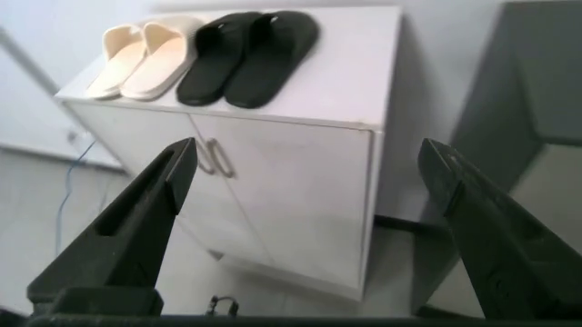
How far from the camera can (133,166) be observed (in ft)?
2.308

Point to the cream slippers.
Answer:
(145, 59)

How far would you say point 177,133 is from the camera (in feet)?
1.781

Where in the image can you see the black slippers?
(245, 55)
